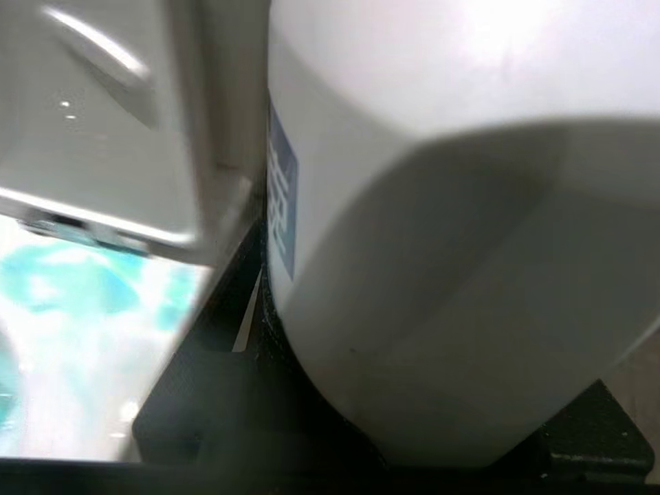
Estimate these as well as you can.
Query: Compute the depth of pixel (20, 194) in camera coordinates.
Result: Roughly 32.0 cm.
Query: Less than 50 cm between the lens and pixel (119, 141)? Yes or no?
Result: Yes.
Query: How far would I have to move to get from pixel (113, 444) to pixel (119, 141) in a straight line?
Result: Roughly 20.4 cm.
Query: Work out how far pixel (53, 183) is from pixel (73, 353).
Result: Roughly 12.3 cm.
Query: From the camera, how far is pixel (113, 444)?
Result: Roughly 30.2 cm.
